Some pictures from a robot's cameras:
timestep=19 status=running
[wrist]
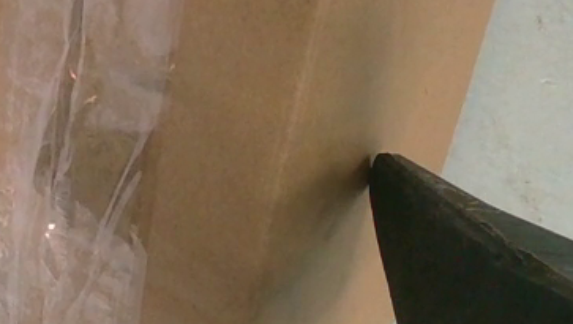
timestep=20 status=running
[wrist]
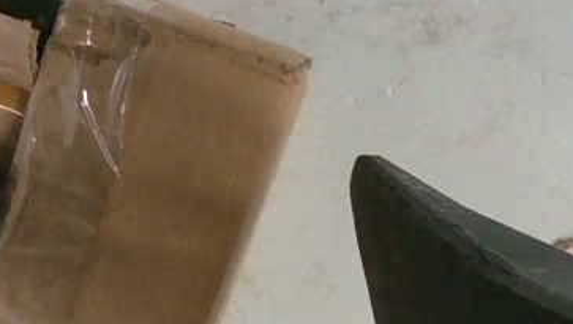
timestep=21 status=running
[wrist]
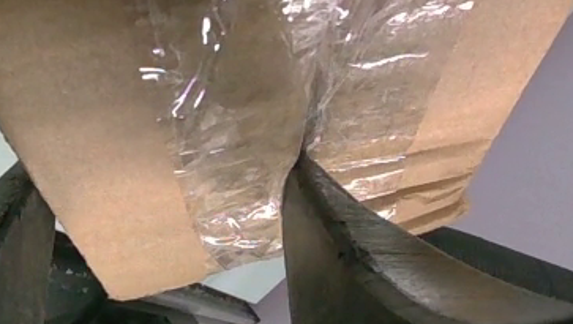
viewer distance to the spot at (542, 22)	126 mm.
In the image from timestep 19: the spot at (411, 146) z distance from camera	177 mm.
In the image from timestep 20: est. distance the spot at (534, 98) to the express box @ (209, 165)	140 mm.
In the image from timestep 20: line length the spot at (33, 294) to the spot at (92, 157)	35 mm.
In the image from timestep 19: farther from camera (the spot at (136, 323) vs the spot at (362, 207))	The spot at (362, 207).
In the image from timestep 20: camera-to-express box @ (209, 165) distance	141 mm.
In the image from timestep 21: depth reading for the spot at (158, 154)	123 mm.
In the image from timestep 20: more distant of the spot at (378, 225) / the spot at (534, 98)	The spot at (534, 98).
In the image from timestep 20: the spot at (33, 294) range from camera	148 mm.
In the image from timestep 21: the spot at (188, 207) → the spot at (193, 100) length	38 mm.
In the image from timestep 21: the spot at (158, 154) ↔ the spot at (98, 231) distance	29 mm.
